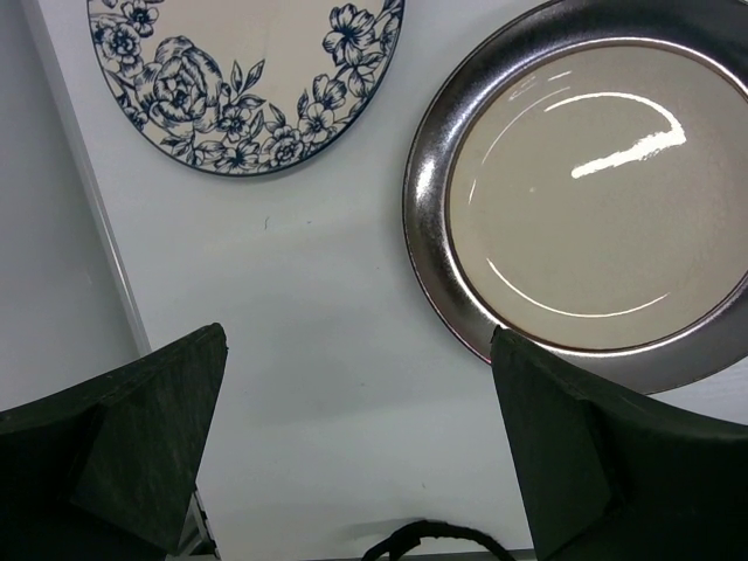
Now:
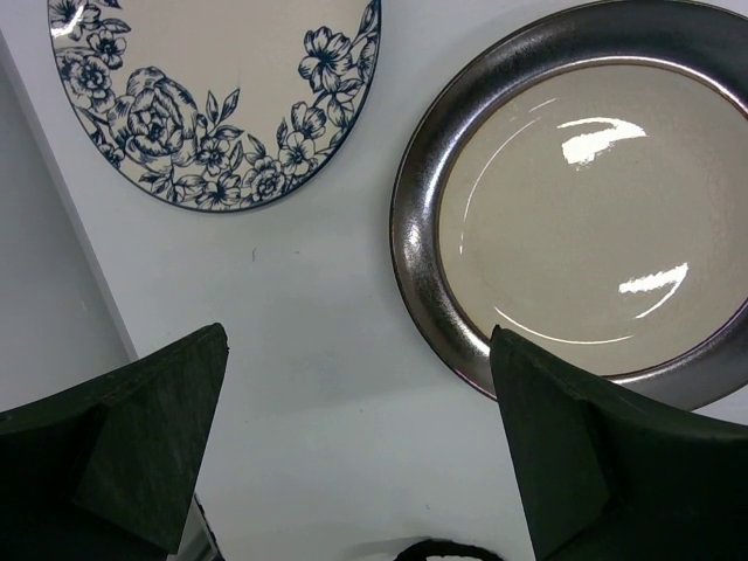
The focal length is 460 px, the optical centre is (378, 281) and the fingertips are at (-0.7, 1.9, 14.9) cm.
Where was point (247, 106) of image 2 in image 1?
[270, 77]
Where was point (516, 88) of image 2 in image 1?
[530, 64]
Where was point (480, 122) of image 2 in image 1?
[495, 96]
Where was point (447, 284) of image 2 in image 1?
[455, 254]
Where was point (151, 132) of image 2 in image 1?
[175, 99]
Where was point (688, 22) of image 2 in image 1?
[697, 7]
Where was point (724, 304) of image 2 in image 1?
[723, 281]
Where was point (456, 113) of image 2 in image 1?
[472, 87]
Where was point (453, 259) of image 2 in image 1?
[462, 230]
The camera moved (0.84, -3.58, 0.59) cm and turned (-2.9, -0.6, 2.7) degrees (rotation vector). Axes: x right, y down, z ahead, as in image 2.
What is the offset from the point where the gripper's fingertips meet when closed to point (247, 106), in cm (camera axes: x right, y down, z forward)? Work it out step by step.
Same point in image 1: (270, 77)
Lens distortion: small
With the camera's turn undone = (270, 77) rotated by (2.9, 0.6, -2.7) degrees = (262, 54)
Disparity in y = 54 - 106 = -52 px
Pixels from centre = 54 - 281 = -227 px
Depth = (focal length * move down - pixels from centre * move ahead) / disparity = (460 * (-3.58) - (-227) * 0.59) / (-52) = (-1646.8 - (-133.93)) / (-52) = -1512.87 / (-52) = 29.1 cm
Right of the camera = (x - centre x) * depth / focal length = (247 - 378) * 29.1 / 460 = -8.3 cm
Down from the camera = (y - centre y) * depth / focal length = (106 - 281) * 29.1 / 460 = -11.1 cm
From the fingertips = (right, down, depth) - fingertips = (-8.3, -11.1, 29.1) - (-0.7, 1.9, 14.9) = (-7.6, -13.0, 14.2) cm
Would the fingertips close on that exact spot? no
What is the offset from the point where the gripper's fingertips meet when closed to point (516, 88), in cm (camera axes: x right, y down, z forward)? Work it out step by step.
Same point in image 1: (530, 64)
Lens distortion: small
With the camera's turn undone = (530, 64) rotated by (2.9, 0.6, -2.7) degrees = (528, 27)
Disparity in y = 27 - 88 = -61 px
Pixels from centre = 27 - 281 = -254 px
Depth = (focal length * move down - pixels from centre * move ahead) / disparity = (460 * (-3.58) - (-254) * 0.59) / (-61) = (-1646.8 - (-149.86)) / (-61) = -1496.94 / (-61) = 24.5 cm
Right of the camera = (x - centre x) * depth / focal length = (516 - 378) * 24.5 / 460 = 7.3 cm
Down from the camera = (y - centre y) * depth / focal length = (88 - 281) * 24.5 / 460 = -10.3 cm
From the fingertips = (right, down, depth) - fingertips = (7.3, -10.3, 24.5) - (-0.7, 1.9, 14.9) = (8.0, -12.2, 9.6) cm
Would the fingertips close on that exact spot? no
